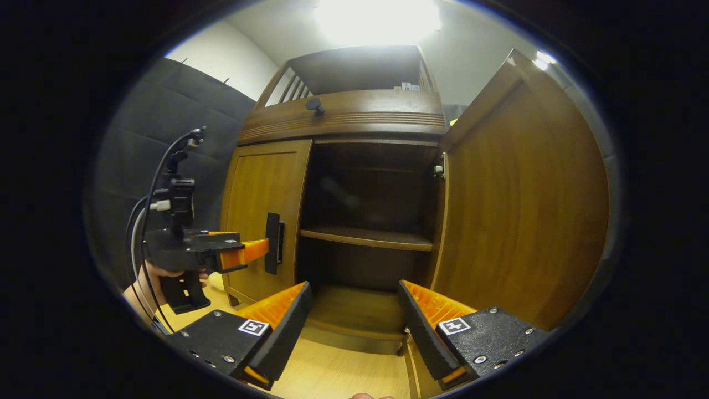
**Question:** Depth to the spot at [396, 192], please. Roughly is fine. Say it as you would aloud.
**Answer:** six hundred twenty-nine millimetres

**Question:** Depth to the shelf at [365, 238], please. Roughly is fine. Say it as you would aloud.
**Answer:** three hundred eighteen millimetres

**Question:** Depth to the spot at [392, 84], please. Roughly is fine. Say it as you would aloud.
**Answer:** six hundred twenty-five millimetres

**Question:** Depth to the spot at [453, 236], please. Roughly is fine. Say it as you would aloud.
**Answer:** two hundred eighteen millimetres

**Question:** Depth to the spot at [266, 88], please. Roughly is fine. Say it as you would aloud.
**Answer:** four hundred sixty-six millimetres

